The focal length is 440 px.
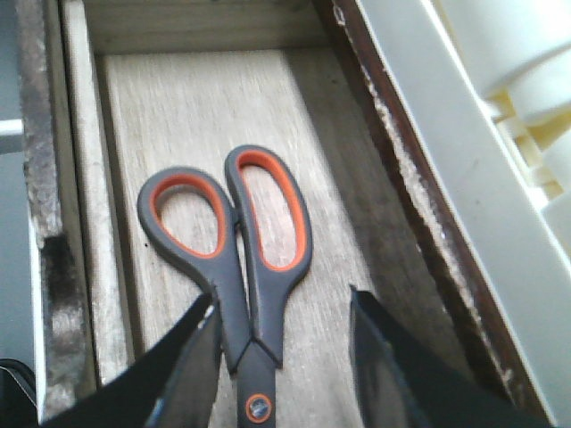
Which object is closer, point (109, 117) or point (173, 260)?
point (173, 260)

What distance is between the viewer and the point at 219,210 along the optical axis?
20.6 cm

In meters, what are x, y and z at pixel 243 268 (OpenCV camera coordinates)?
(-0.021, 0.029, 0.200)

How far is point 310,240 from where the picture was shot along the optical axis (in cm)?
20.9

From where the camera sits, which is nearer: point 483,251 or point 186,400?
point 186,400

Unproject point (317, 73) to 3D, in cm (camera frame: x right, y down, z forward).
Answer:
(1.8, -8.1, 27.1)

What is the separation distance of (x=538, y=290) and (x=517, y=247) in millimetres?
11

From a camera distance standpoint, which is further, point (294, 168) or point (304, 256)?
point (294, 168)

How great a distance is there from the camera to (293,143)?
9.63 inches

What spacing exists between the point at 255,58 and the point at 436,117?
0.166 metres

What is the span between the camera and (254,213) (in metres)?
0.209

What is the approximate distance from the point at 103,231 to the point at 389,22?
117mm

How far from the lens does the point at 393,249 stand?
0.229 meters

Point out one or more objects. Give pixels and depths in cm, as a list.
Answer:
- scissors (236,267): 19.3 cm
- open drawer (339,206): 23.3 cm

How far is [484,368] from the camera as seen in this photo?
118 mm

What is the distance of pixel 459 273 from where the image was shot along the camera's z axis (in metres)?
0.121

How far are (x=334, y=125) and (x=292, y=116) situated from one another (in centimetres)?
2.6

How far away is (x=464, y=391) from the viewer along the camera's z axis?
2.76 inches
